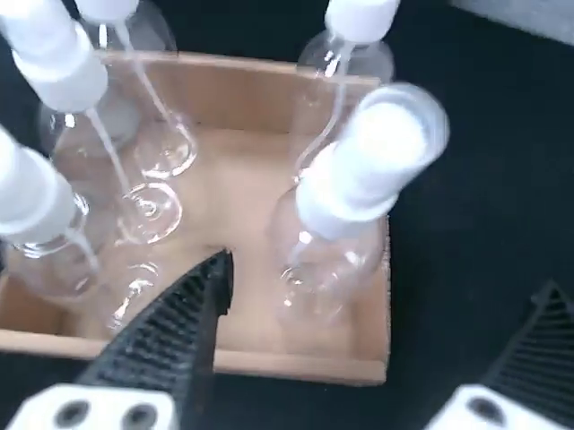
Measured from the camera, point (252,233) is 23 centimetres away.
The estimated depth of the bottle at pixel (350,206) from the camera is 11 centimetres.
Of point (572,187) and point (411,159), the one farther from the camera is point (572,187).
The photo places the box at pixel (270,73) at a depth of 22 centimetres.
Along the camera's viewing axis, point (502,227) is 23 centimetres out.
